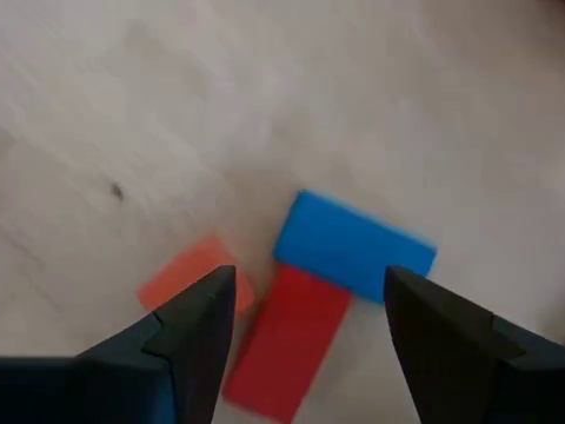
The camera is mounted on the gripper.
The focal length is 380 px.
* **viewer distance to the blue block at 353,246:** 149 mm.
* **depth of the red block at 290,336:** 149 mm.
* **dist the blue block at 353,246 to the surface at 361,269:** 9 mm.
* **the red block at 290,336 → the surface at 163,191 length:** 78 mm.
